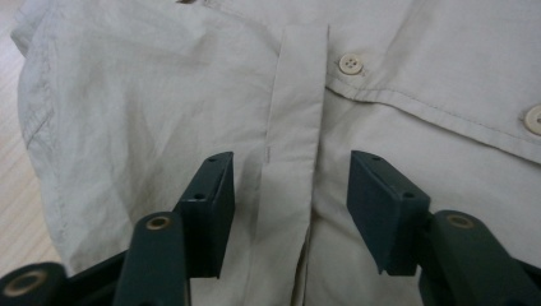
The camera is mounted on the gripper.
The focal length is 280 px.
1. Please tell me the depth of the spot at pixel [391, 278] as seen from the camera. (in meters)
approximately 0.084 meters
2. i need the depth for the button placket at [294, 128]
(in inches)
approximately 4.4 inches
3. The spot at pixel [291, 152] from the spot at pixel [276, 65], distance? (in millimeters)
approximately 52 millimeters
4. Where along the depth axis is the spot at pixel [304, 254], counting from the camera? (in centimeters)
approximately 9.3 centimeters
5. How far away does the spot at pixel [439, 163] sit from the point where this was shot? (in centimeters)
approximately 9.7 centimeters
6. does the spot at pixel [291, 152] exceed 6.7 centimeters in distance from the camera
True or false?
true
